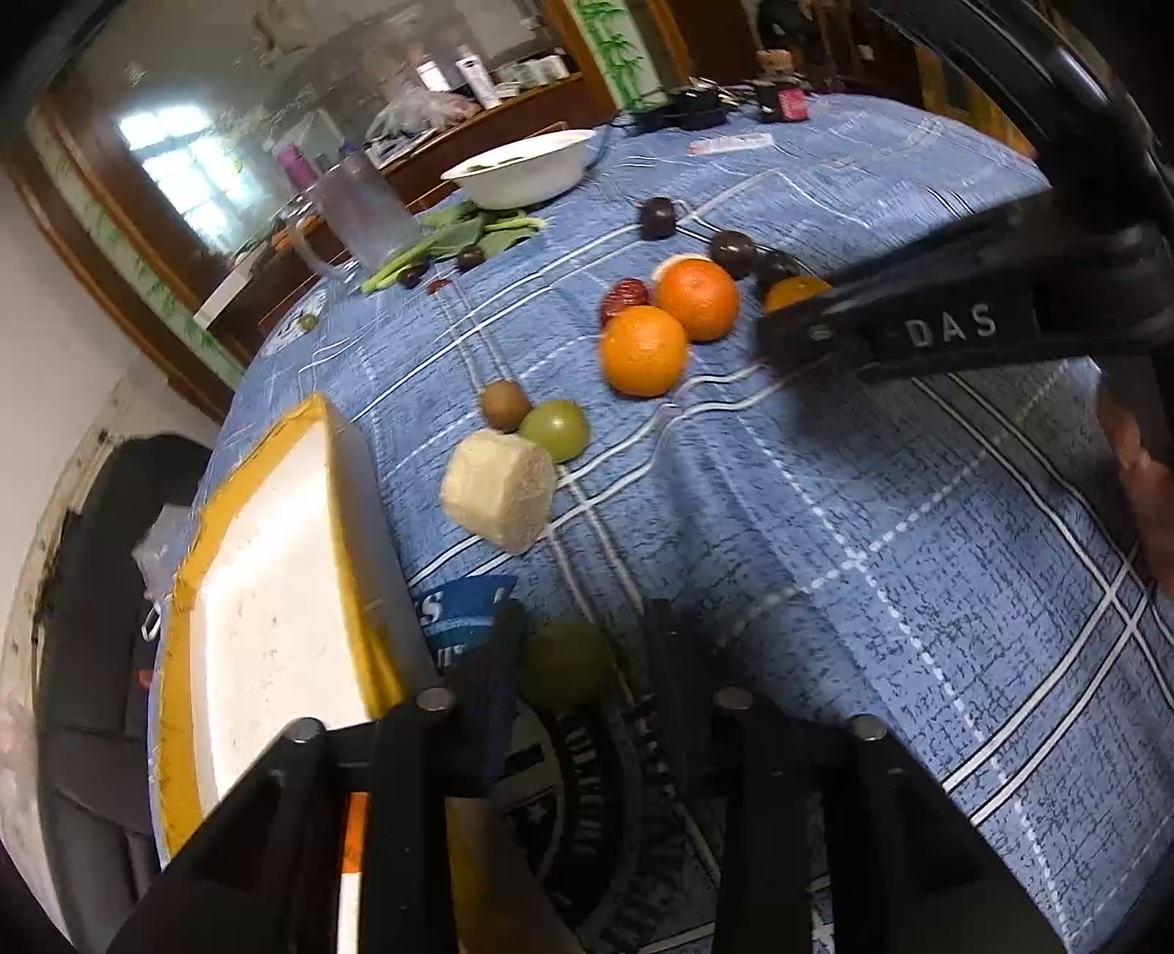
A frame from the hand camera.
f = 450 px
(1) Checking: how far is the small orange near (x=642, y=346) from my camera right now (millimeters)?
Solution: roughly 158 millimeters
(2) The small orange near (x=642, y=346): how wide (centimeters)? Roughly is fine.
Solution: roughly 3 centimeters
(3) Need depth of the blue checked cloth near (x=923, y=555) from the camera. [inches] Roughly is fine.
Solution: roughly 4 inches
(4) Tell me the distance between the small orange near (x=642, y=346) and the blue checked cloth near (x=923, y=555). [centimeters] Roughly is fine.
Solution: roughly 12 centimeters
